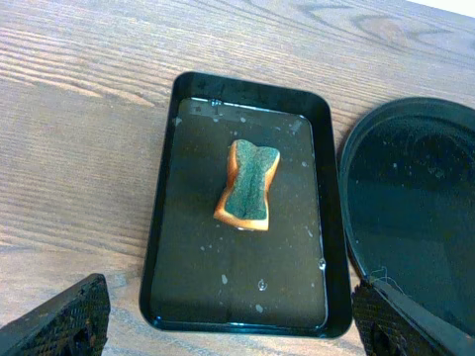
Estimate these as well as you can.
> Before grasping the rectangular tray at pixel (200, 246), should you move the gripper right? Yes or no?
No.
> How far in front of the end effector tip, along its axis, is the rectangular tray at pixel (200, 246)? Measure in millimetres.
185 millimeters.
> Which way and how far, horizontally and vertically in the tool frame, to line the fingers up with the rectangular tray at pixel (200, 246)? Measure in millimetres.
Left 31 millimeters; down 128 millimeters.
